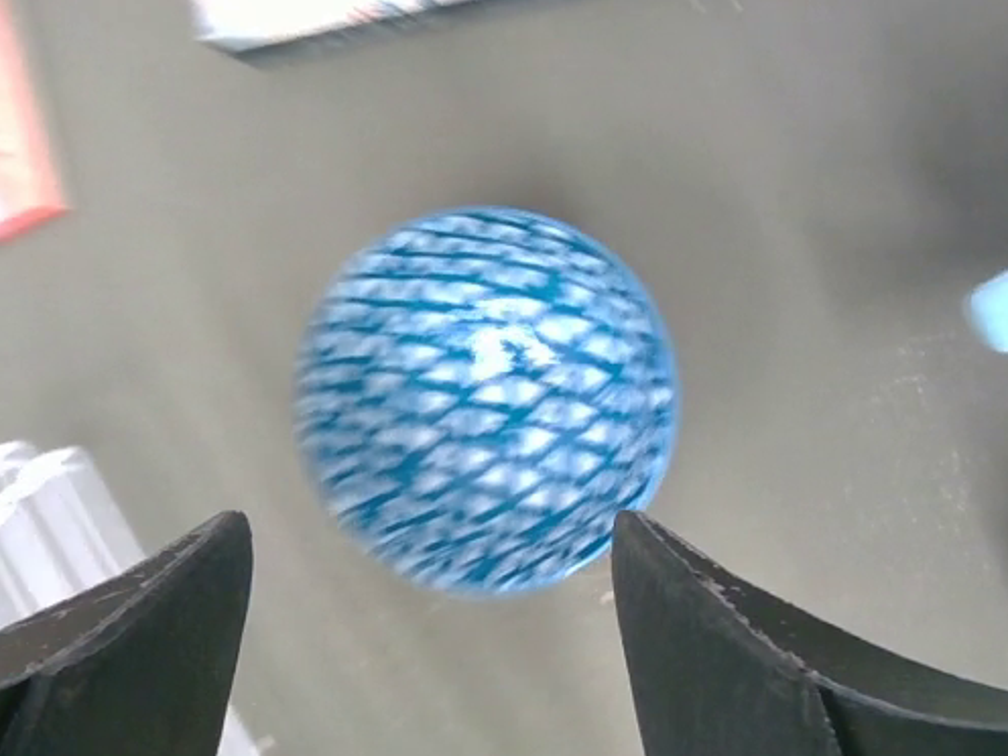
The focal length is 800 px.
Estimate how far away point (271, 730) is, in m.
0.345
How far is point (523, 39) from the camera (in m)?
0.297
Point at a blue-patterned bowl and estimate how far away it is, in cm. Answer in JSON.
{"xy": [488, 376], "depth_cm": 22.0}
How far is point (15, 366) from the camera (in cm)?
38.3
